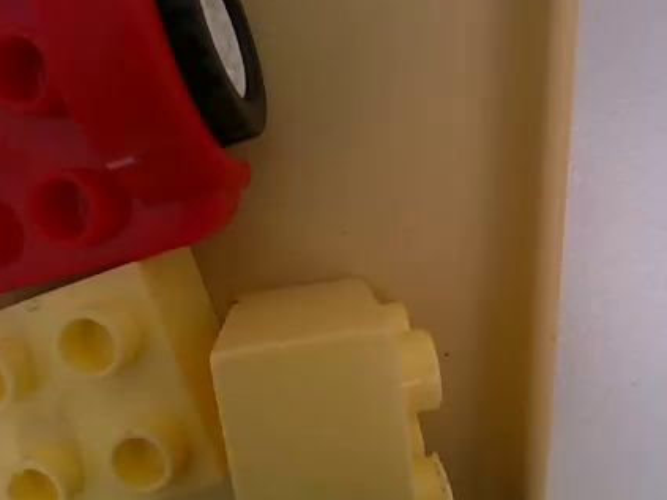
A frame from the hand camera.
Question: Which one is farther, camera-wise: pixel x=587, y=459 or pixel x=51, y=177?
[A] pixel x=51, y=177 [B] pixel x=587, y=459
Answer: [B] pixel x=587, y=459

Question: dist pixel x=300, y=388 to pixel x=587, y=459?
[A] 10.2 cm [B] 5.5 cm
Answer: [B] 5.5 cm

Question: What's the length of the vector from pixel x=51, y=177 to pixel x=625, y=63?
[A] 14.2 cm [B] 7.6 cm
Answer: [B] 7.6 cm

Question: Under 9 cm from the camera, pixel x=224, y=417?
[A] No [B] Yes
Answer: [B] Yes

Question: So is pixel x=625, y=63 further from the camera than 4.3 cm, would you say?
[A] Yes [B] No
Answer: [A] Yes

